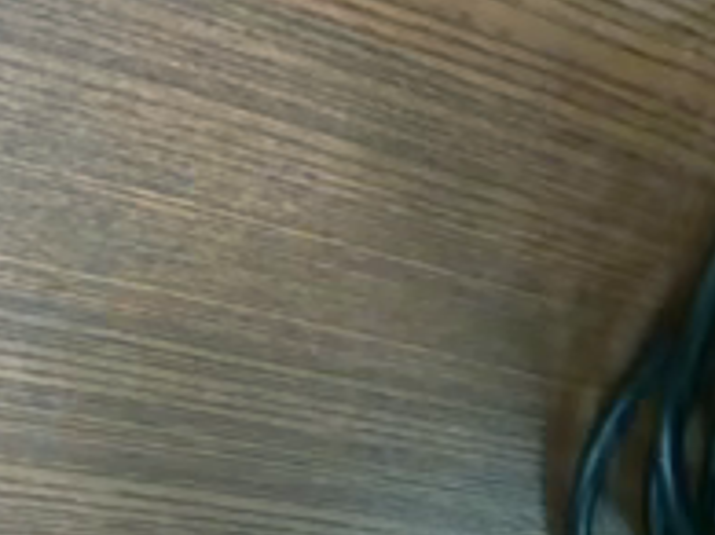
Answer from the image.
<question>I'd like the distance from the camera to pixel x=533, y=382. In centimeters, please. Just the number.</question>
<answer>22.1</answer>
<question>Less than 16 centimetres between the lens and pixel x=177, y=302? Return a boolean.</question>
<answer>False</answer>
<question>distance from camera to pixel x=60, y=456, in centimeters? Just the number.</question>
<answer>20.4</answer>
<question>distance pixel x=177, y=302 and pixel x=60, y=456
In centimeters, please. Just the number.</question>
<answer>3.2</answer>
<question>Depth reading at pixel x=174, y=152, in centimeters? Just the number.</question>
<answer>19.3</answer>
<question>What is the depth value of pixel x=339, y=324, in centimeters? Just the number.</question>
<answer>20.8</answer>
